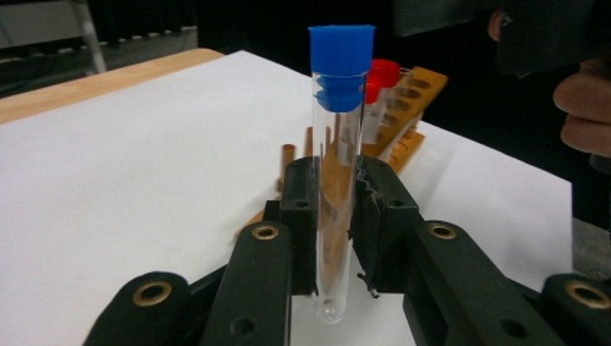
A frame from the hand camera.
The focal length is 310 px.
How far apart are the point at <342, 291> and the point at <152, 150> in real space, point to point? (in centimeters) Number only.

26.8

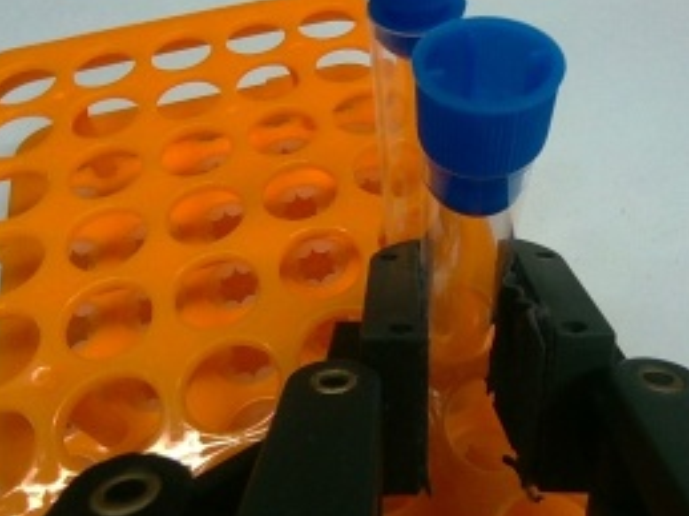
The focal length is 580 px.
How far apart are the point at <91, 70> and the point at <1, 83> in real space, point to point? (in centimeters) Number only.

2.5

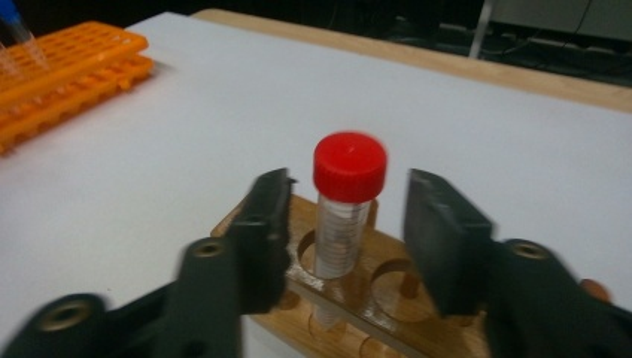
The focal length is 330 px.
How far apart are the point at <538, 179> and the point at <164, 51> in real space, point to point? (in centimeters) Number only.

48.5

